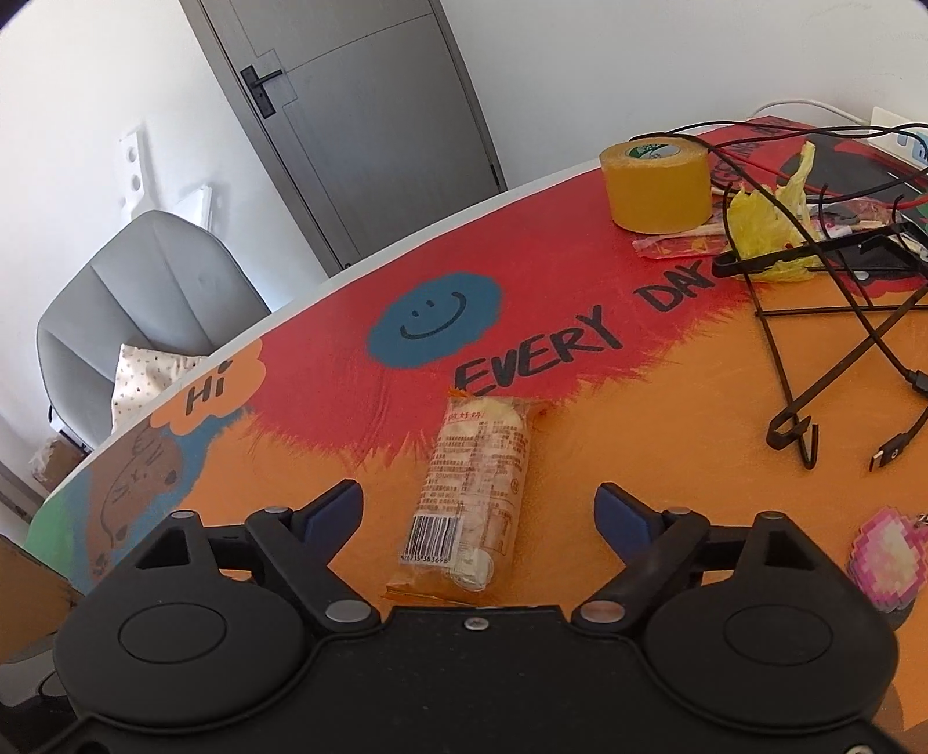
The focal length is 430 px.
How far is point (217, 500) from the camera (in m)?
0.235
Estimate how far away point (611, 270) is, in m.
0.259
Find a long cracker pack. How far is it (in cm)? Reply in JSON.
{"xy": [476, 493], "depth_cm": 15.8}
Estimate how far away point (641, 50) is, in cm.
59.6
